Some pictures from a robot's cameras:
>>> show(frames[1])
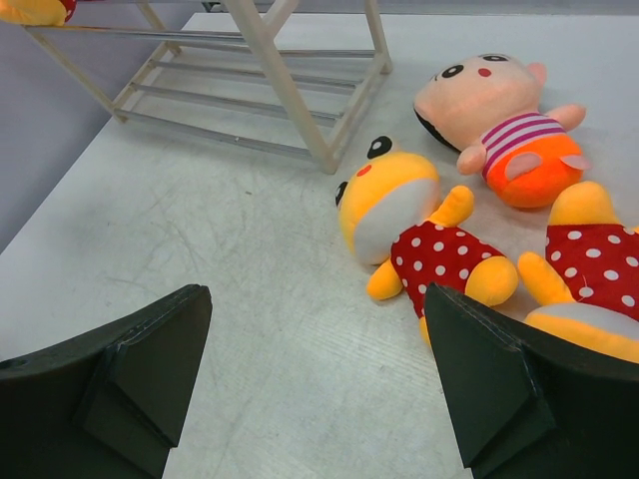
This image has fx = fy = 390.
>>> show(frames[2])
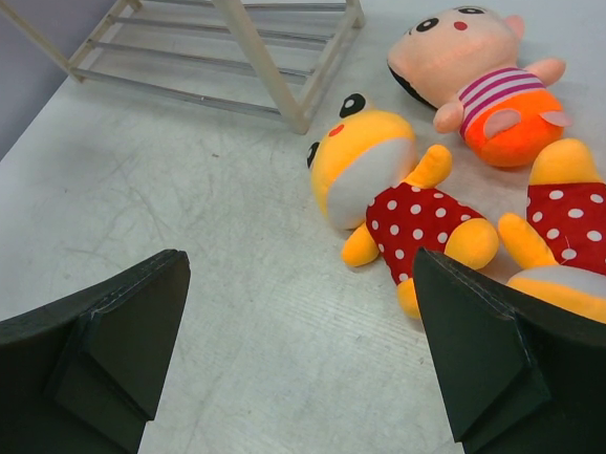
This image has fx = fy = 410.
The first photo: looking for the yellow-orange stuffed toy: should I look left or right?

right

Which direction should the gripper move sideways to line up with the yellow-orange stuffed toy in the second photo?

right

